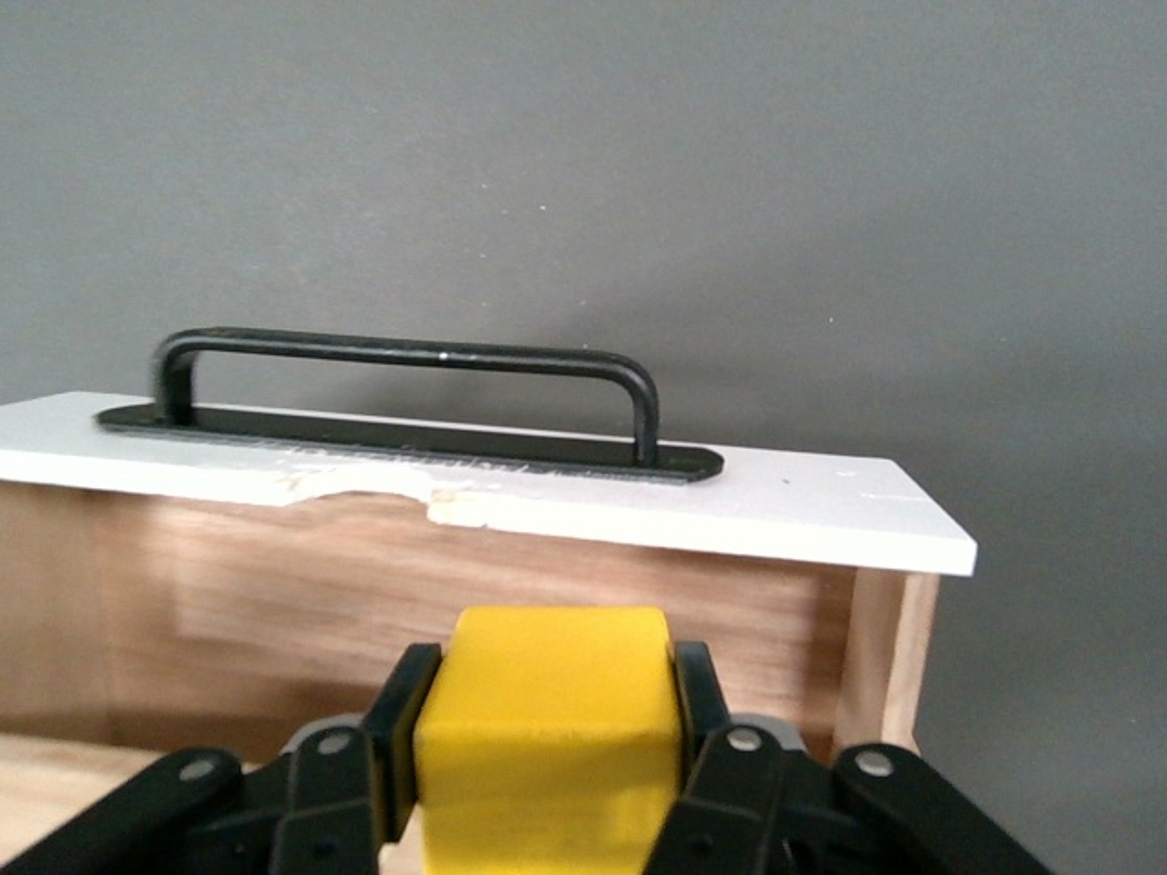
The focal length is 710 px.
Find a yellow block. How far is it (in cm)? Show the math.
Location: (549, 724)
Opposite edges: (414, 741), (679, 741)
Size in pixels = 679 - 414 = 265 px
Physical size ≈ 4.5 cm
Depth = focal length * physical size / size in pixels = 710 * 4.5 / 265 = 12.1 cm
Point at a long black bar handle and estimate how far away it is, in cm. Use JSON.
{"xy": [175, 356], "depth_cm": 21.5}
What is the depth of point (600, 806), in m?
0.123
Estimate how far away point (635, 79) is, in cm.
32.5
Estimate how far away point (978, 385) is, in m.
0.342
